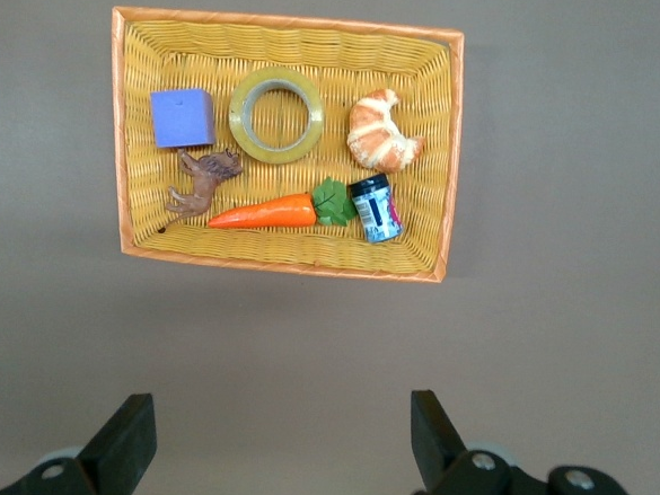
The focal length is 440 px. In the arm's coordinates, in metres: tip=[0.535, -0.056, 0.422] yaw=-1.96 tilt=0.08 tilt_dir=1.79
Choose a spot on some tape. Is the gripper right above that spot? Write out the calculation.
Tape: pixel (258, 82)
Where the gripper would land: (320, 236)
Gap right in the picture: about -0.070 m
Gap up in the picture: about 0.185 m
Picture right, in the arm's axes = (cos(yaw), sin(yaw)) = (cos(-1.96), sin(-1.96)) = (-0.379, -0.925)
Picture up, in the arm's axes = (-sin(yaw), cos(yaw)) = (0.925, -0.379)
Move = gap right * picture right + gap up * picture up = -0.070 * (-0.379, -0.925) + 0.185 * (0.925, -0.379) = (0.198, -0.005) m
Target = tip + move = (0.535, -0.056) + (0.198, -0.005) = (0.733, -0.061) m
Distance to move = sqrt(0.198^2 + (-0.005)^2) = 0.198 m
Lined up (within 0.02 m)? 0.198 >= 0.02, so no
